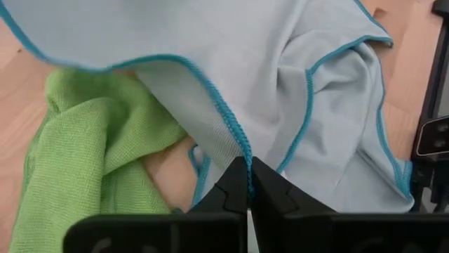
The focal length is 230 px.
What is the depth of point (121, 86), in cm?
22.3
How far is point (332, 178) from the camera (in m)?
0.193
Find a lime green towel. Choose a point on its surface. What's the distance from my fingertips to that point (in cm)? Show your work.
Where the fingertips would meet: at (247, 168), depth ≈ 11.0 cm
Lime green towel: at (108, 125), depth ≈ 19.0 cm
Ahead = object depth − fingertip depth = 19.0 − 11.0 = 8.0 cm
Right of the fingertips ≈ -10.9 cm
Down from the fingertips ≈ -2.1 cm
Straight-line distance = √(ahead² + right² + down²) = √(8.0² + (-10.9)² + (-2.1)²) = 13.7 cm
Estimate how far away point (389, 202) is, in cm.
21.3
